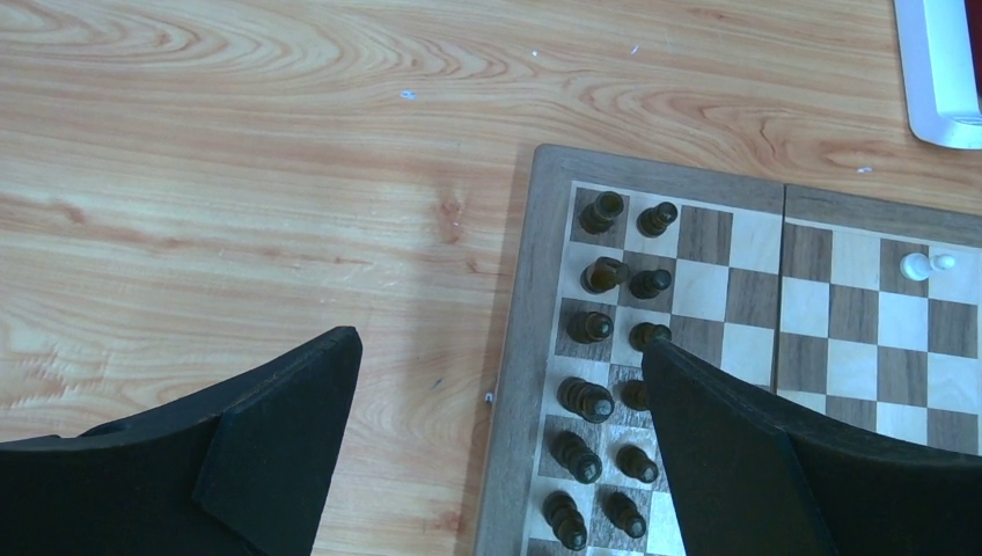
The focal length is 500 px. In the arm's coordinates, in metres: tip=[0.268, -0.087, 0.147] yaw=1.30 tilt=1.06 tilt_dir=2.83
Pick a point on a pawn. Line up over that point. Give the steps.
Pawn: pixel (561, 512)
Going straight down, the gripper lands at: (480, 359)
Offset right in the image: about 0.036 m
Offset up in the image: about -0.070 m
Image right, in the arm's axes = (cos(yaw), sin(yaw)) = (cos(1.30), sin(1.30)) = (0.267, 0.964)
Image up, in the arm's axes = (-sin(yaw), cos(yaw)) = (-0.964, 0.267)
Move = offset right * image right + offset up * image up = 0.036 * (0.267, 0.964) + (-0.070) * (-0.964, 0.267) = (0.077, 0.016) m
New position = tip + move = (0.268, -0.087) + (0.077, 0.016) = (0.345, -0.071) m
Length of the move = sqrt(0.077^2 + 0.016^2) = 0.079 m
Lined up before the move (within 0.02 m)? 0.079 >= 0.02, so no
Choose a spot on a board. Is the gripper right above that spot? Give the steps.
Board: pixel (766, 236)
Going straight down, the gripper lands at: (480, 359)
Offset right in the image: about 0.154 m
Offset up in the image: about 0.070 m
Image right, in the arm's axes = (cos(yaw), sin(yaw)) = (cos(1.30), sin(1.30)) = (0.267, 0.964)
Image up, in the arm's axes = (-sin(yaw), cos(yaw)) = (-0.964, 0.267)
Move = offset right * image right + offset up * image up = 0.154 * (0.267, 0.964) + 0.070 * (-0.964, 0.267) = (-0.026, 0.167) m
New position = tip + move = (0.268, -0.087) + (-0.026, 0.167) = (0.242, 0.080) m
Length of the move = sqrt((-0.026)^2 + 0.167^2) = 0.169 m
Lined up (within 0.02 m)? 0.169 >= 0.02, so no
